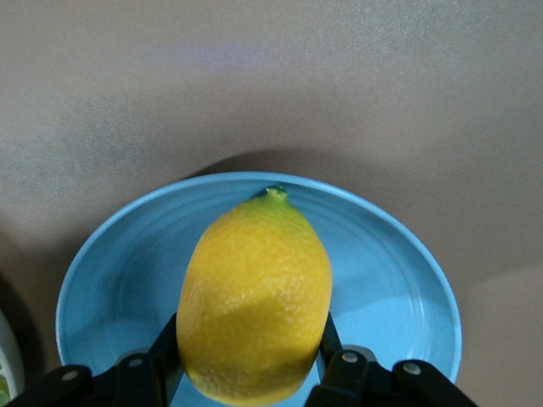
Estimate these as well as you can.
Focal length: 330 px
Report the point-to-point distance between the blue plate near (399, 288) and the point at (221, 90). Give it in m. 0.123
Guess how far the blue plate near (399, 288) is from the lens. Give it in m. 0.157
Would you say the point at (528, 158) sits under 0.3 metres away from the camera? Yes.
From where the camera stands, is the point at (380, 124) or the point at (305, 287) closer? point at (305, 287)
For this image, determine the depth of the point at (394, 282). Give it in m. 0.156
I need to know if the point at (221, 90) is closer than 0.09 metres to the camera. No.
is the point at (336, 321) more distant from the lens than the point at (234, 181) Yes.
